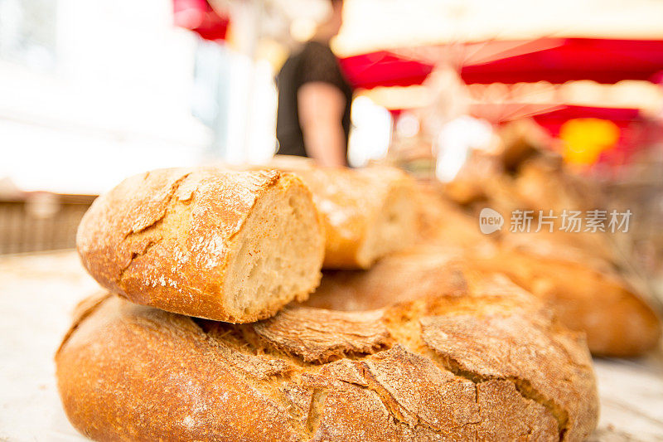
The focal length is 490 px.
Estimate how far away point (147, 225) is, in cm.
31.3
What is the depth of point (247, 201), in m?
0.31
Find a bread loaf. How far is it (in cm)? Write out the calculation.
Pixel: (205, 241)
Edge pixels: (78, 238), (323, 246)
Span in pixels = √((323 - 78)² + (246 - 238)²) = 245 px
Actual span ≈ 16.0 cm
Distance from the camera = focal length · actual span / span in pixels = 490 · 16.0 / 245 = 32.0 cm
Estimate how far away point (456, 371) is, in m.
0.32
